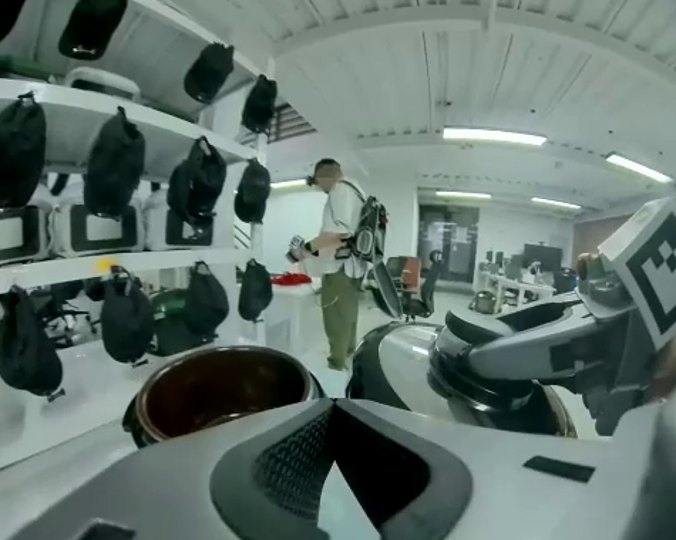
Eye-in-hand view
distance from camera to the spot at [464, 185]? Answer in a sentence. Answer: The spot at [464, 185] appears at a camera distance of 425.2 cm.
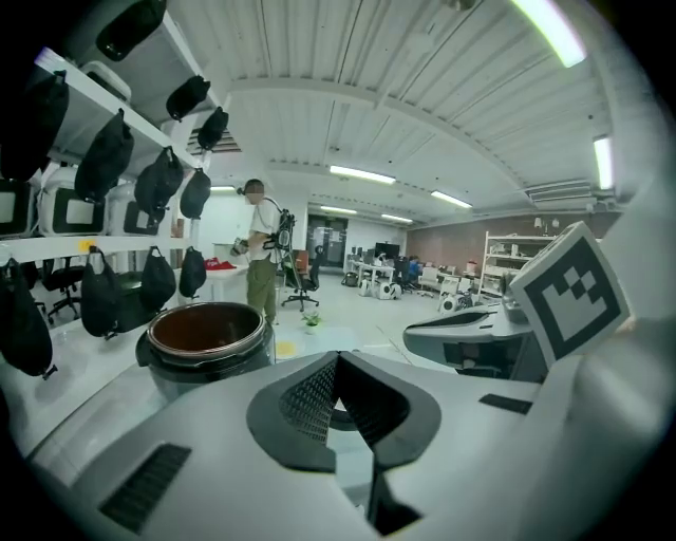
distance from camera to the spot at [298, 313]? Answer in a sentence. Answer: The spot at [298, 313] appears at a camera distance of 252.9 cm.
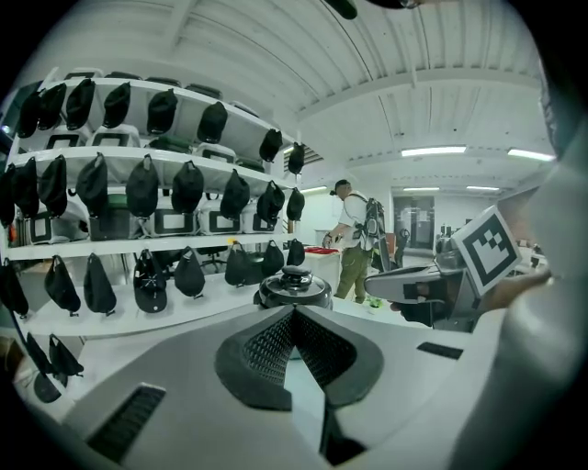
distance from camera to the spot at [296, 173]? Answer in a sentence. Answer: The spot at [296, 173] appears at a camera distance of 113.1 cm.
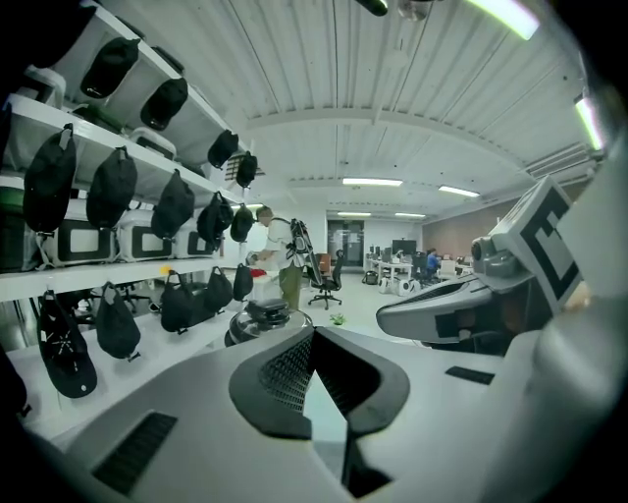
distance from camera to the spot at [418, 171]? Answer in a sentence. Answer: The spot at [418, 171] appears at a camera distance of 266.7 cm.
